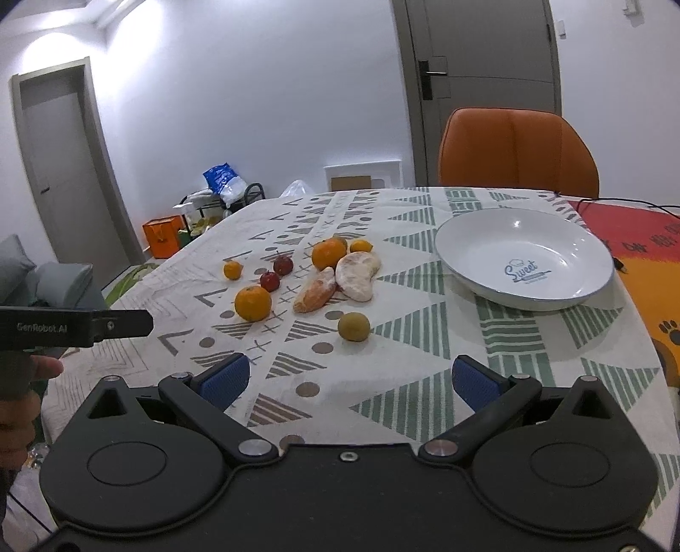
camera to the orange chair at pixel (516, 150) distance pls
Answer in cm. 76 centimeters
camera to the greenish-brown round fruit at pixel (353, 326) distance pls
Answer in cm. 27 centimeters
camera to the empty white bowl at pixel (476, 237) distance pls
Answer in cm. 38 centimeters
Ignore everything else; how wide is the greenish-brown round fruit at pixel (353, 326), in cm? 3 centimeters
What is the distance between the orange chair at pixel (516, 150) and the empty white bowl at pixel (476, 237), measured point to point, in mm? 587 millimeters
